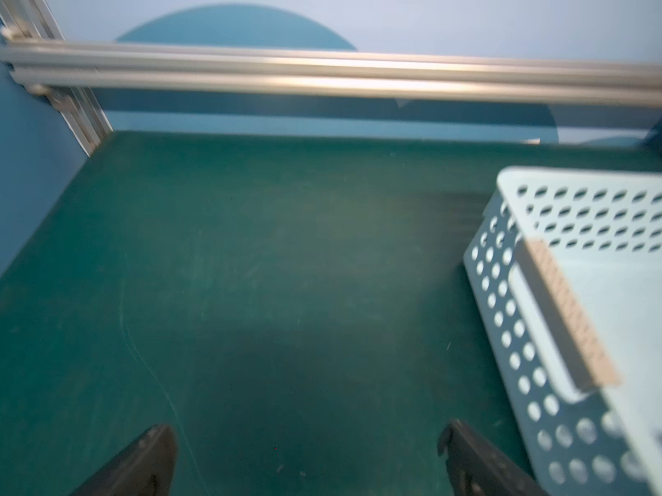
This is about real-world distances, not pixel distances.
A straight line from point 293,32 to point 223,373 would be 32.7 cm long.
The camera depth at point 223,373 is 18.3 cm.
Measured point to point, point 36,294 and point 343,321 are 24.6 cm apart.
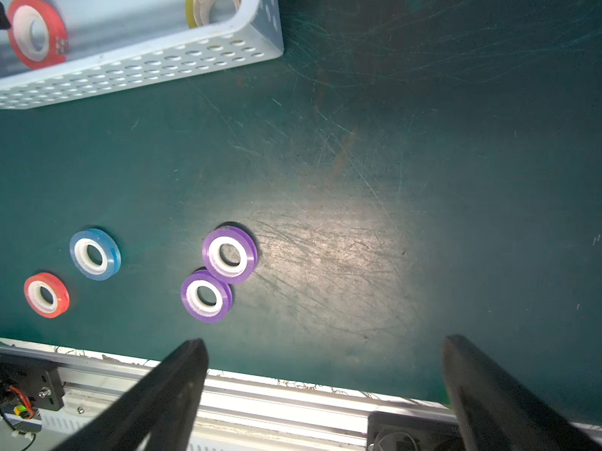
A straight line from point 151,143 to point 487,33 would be 28.4 cm long.
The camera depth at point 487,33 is 16.3 cm.
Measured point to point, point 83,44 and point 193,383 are 28.3 cm apart.
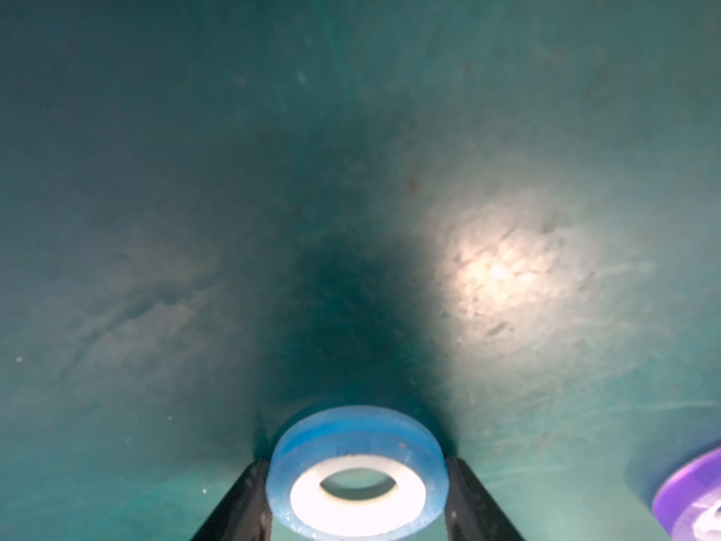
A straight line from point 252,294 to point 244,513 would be 4.9 cm long.
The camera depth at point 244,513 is 6.9 cm.
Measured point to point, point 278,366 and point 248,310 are 1.6 cm apart.
